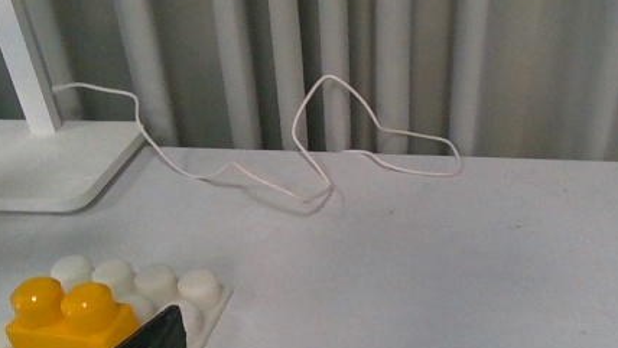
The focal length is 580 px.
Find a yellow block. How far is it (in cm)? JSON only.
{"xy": [61, 332], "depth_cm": 30.8}
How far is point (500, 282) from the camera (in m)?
0.413
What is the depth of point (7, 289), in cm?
41.3
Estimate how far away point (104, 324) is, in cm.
31.1
